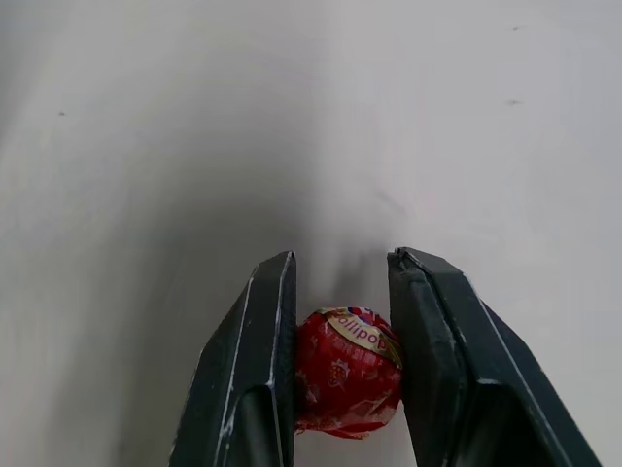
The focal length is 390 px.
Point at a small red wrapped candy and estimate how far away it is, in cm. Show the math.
Position in the image: (349, 369)
Edges: (349, 307), (349, 438)
Apparent size = 438 - 307 = 131 px
Real size ≈ 2.7 cm
Distance = focal length · real size / apparent size = 390 · 2.7 / 131 = 8.0 cm
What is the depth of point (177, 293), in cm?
10.7
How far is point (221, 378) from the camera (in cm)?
6.0
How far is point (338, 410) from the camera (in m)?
0.08
